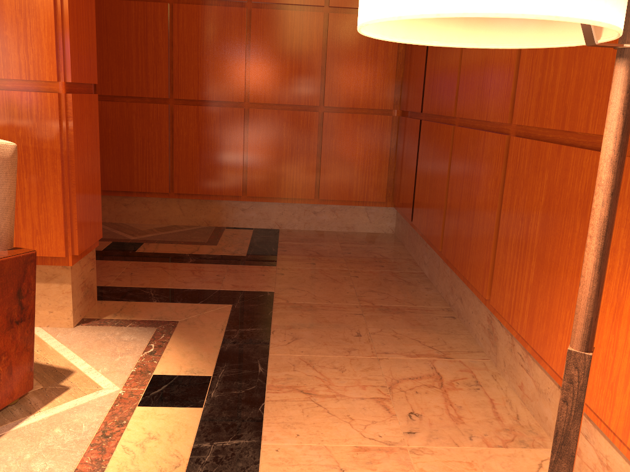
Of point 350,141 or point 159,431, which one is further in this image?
point 350,141

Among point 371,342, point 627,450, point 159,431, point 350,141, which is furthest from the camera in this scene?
point 350,141

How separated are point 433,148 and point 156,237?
229 cm

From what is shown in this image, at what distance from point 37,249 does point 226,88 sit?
241 centimetres

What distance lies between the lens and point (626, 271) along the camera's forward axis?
149cm

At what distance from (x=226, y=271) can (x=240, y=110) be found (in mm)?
1583

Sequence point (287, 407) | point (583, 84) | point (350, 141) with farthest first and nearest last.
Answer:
point (350, 141)
point (287, 407)
point (583, 84)

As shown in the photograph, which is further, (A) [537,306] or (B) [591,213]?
(A) [537,306]

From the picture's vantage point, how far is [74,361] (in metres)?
2.34

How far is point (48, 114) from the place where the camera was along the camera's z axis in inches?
94.8

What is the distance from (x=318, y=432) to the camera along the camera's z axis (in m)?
1.93

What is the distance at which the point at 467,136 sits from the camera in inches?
112

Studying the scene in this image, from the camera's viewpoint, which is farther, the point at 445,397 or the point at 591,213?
the point at 445,397

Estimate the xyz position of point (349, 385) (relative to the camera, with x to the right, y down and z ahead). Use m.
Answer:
(0.14, 0.71, 2.26)

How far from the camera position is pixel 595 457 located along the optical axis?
5.52ft

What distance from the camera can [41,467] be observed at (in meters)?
1.68

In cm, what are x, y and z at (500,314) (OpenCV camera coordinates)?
(79, 43, 233)

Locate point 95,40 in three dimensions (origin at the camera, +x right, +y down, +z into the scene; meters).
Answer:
(-1.08, -0.86, 2.69)

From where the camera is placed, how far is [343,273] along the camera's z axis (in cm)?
372

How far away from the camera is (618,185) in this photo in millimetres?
707

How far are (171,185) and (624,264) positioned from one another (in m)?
3.85

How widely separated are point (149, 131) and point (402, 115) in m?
2.14

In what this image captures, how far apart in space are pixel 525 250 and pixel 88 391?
1.78 meters
